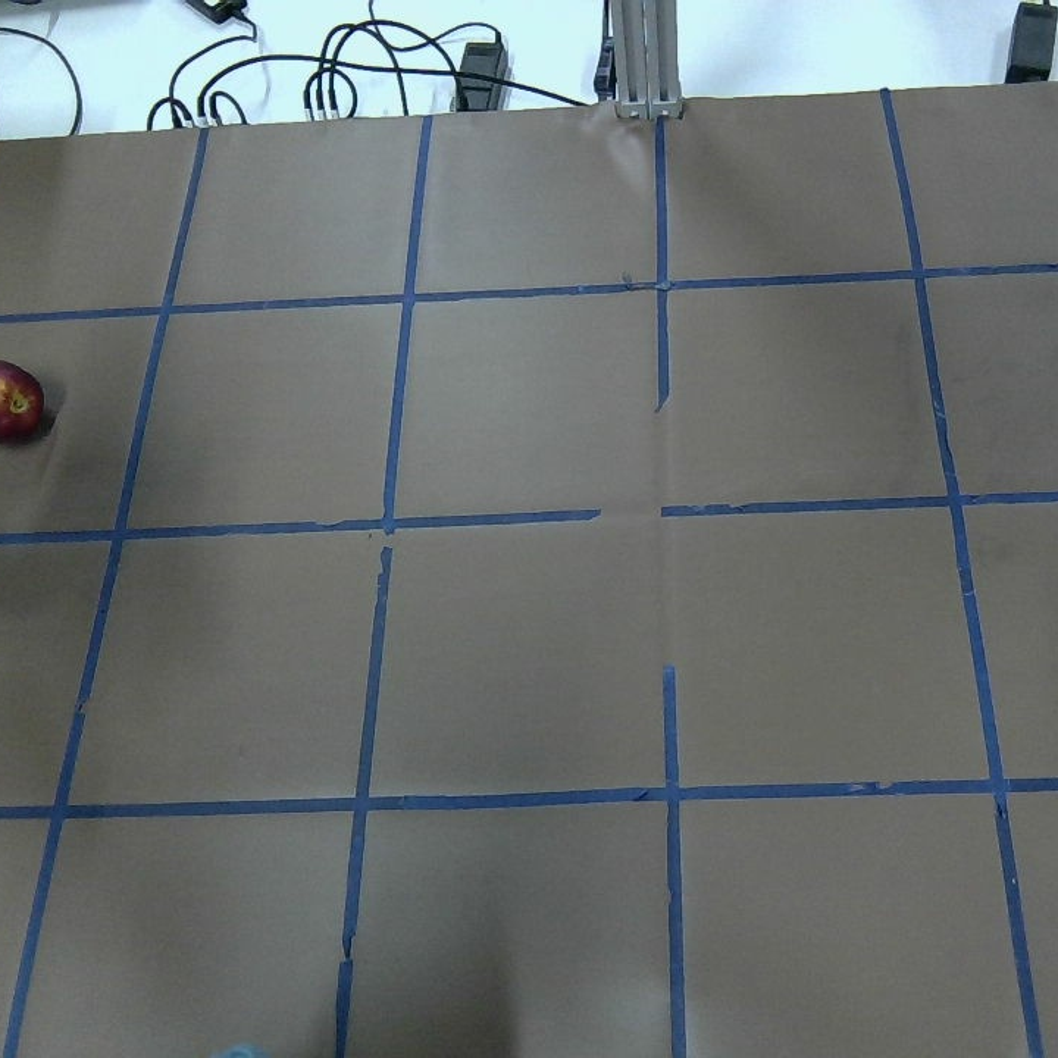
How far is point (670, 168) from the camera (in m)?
1.038
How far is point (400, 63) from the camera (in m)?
1.200
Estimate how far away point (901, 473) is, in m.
0.886
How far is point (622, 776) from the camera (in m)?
0.794
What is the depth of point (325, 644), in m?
0.852
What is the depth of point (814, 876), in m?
0.757
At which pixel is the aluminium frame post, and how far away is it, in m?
(645, 33), 0.972 m
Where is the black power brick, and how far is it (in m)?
(1033, 38), 1.155 m
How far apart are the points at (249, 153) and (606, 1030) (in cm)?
92.5
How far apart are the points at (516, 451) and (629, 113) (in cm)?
40.1
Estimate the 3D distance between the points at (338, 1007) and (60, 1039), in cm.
20.4
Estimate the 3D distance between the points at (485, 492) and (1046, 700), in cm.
49.6
